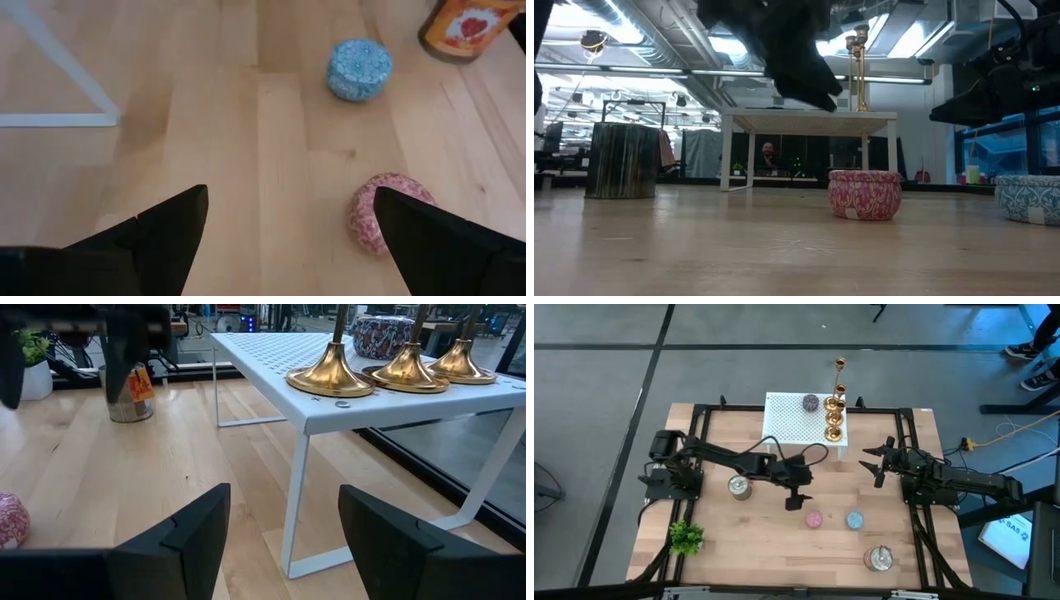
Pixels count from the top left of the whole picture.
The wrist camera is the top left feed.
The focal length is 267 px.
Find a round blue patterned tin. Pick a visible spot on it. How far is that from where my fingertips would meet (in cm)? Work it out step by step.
Where the fingertips would meet: pixel (290, 197), depth ≈ 11.0 cm
Round blue patterned tin: pixel (360, 69), depth ≈ 26.1 cm
Ahead = object depth - fingertip depth = 26.1 - 11.0 = 15.1 cm
Right of the fingertips ≈ 8.3 cm
Down from the fingertips ≈ -9.9 cm
Straight-line distance = sqrt(ahead^2 + right^2 + down^2) = sqrt(15.1^2 + 8.3^2 + (-9.9)^2) = 19.9 cm
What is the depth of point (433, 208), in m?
0.084
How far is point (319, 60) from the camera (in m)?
0.318
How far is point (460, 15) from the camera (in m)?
0.276
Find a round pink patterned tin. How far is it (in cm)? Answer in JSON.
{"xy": [366, 216], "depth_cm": 19.5}
